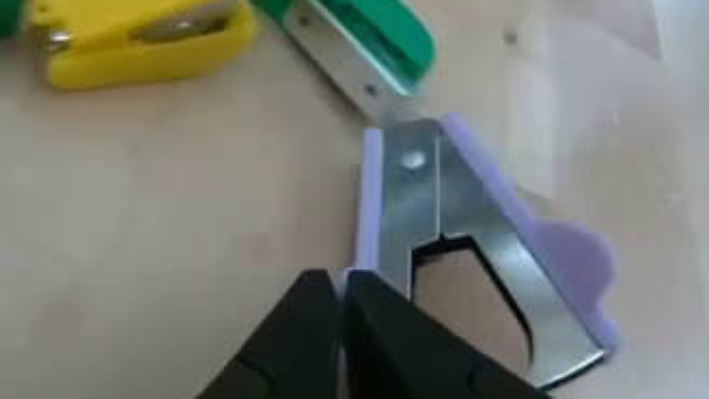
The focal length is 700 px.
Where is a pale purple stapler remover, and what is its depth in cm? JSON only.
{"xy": [440, 205], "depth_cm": 12.6}
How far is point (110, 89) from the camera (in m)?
0.126
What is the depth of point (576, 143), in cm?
17.4
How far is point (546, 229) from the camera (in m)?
0.122
